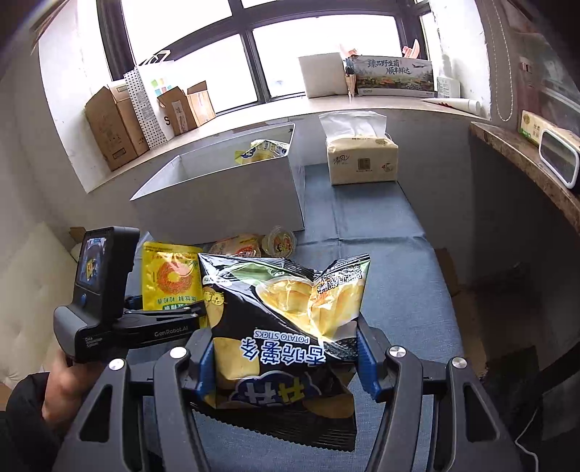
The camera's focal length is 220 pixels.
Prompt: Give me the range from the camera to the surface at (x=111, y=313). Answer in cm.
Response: approximately 13.8 centimetres

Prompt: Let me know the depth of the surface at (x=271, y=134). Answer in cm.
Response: approximately 42.0 centimetres

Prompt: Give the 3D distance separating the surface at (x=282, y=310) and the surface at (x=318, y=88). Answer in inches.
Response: approximately 33.9 inches

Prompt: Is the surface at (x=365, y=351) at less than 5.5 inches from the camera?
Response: yes

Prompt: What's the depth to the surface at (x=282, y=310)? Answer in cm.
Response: approximately 10.0 centimetres

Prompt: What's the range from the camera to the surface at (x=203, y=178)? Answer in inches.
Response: approximately 11.2 inches

